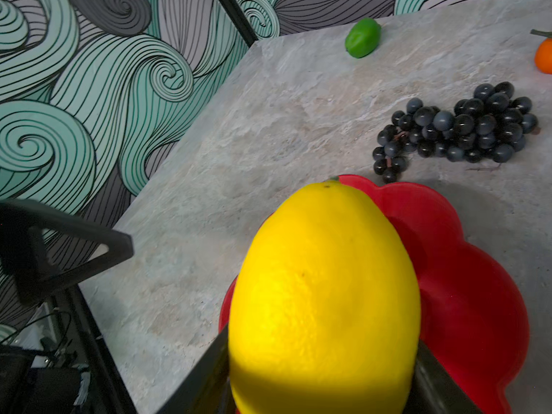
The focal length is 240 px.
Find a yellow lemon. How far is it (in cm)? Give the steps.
Location: (323, 324)
Opposite edges: (233, 297), (419, 297)
Apparent span = 419 − 233 = 186 px
True span ≈ 6.1 cm
Distance = focal length × true span ÷ apparent span = 240 × 6.1 ÷ 186 = 7.9 cm
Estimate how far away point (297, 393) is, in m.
0.07
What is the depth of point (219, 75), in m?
0.72
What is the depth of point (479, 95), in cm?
25.8
